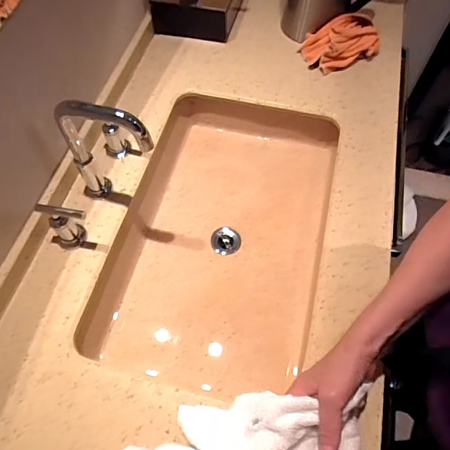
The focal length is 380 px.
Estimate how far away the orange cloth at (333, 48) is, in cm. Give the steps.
Opposite edges: (303, 58), (375, 28)
True size ≈ 17.6 cm
Size in the image = sqrt((375 - 303)^2 + (58 - 28)^2) = 78 px
Depth = focal length * true size / size in the image = 380 * 17.6 / 78 = 85.7 cm
